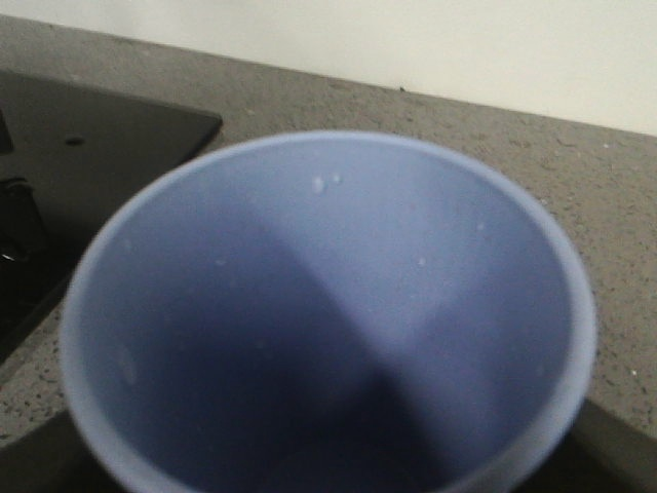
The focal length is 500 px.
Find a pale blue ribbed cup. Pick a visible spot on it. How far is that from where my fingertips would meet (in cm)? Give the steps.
Where the fingertips would meet: at (335, 372), depth ≈ 11.7 cm
Pale blue ribbed cup: at (318, 312), depth ≈ 14.4 cm
Forward = object depth - fingertip depth = 14.4 - 11.7 = 2.7 cm
Right of the fingertips ≈ -0.5 cm
Down from the fingertips ≈ -1.0 cm
Distance = sqrt(forward^2 + right^2 + down^2) = sqrt(2.7^2 + (-0.5)^2 + (-1.0)^2) = 2.9 cm
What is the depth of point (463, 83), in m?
0.399
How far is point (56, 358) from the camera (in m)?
0.188
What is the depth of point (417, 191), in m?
0.125
